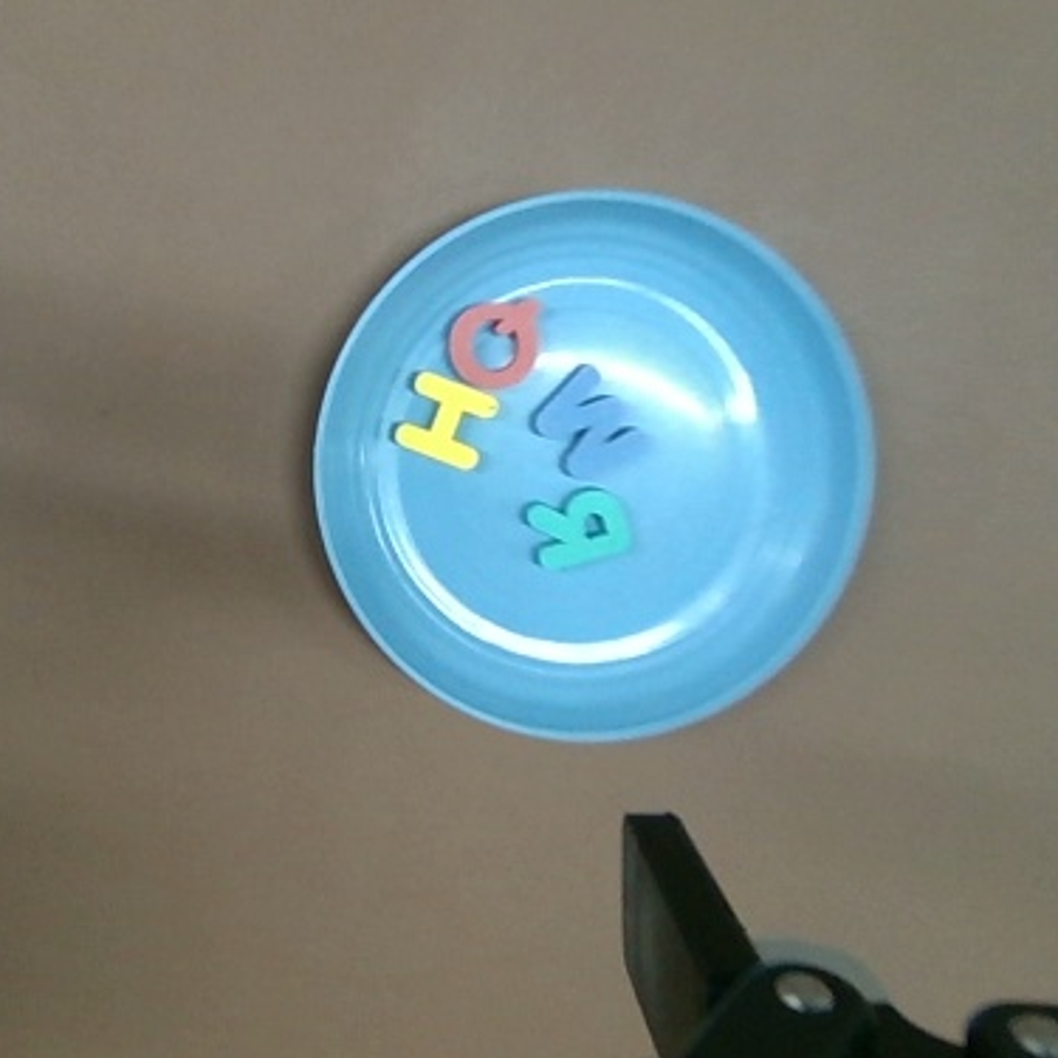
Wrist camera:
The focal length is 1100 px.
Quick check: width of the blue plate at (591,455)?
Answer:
19.6 cm
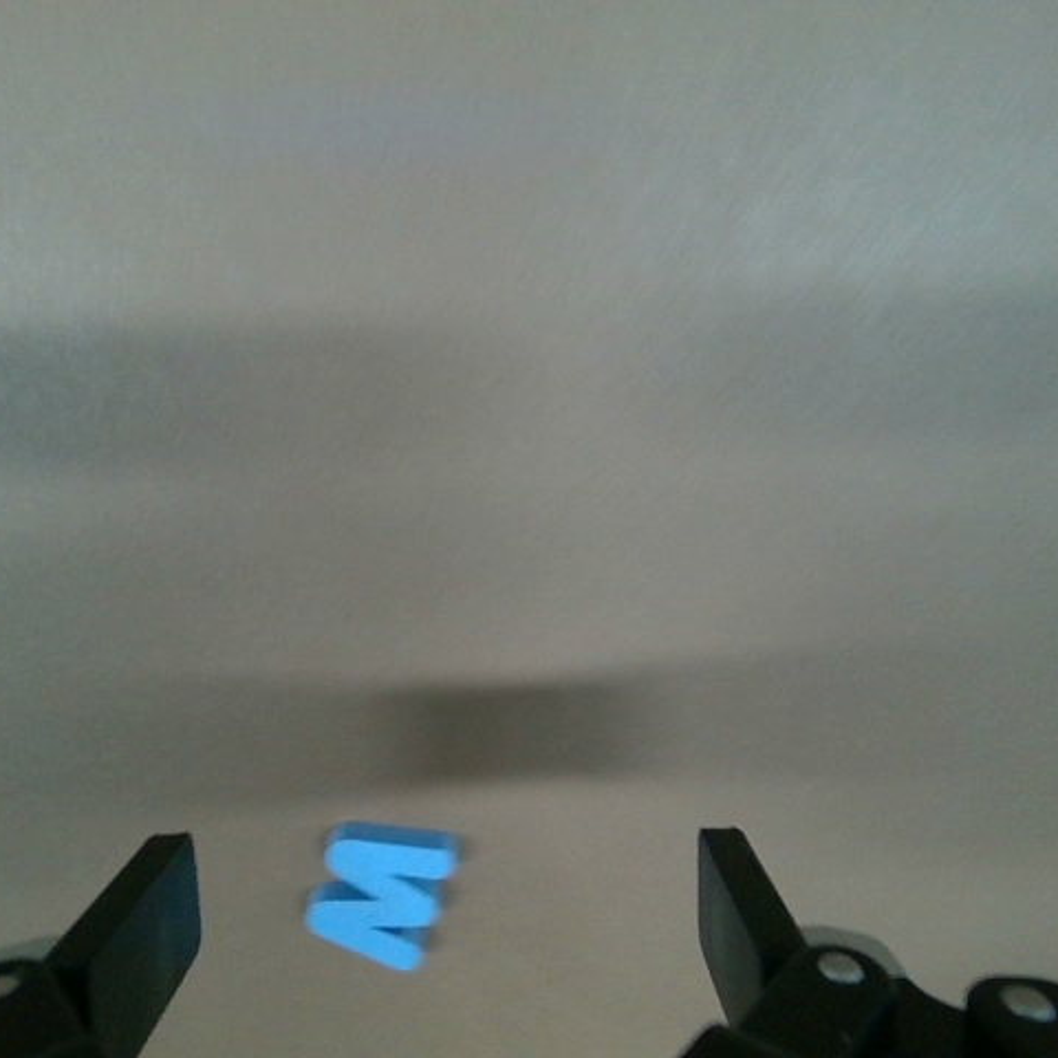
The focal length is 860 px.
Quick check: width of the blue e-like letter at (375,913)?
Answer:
3.0 cm
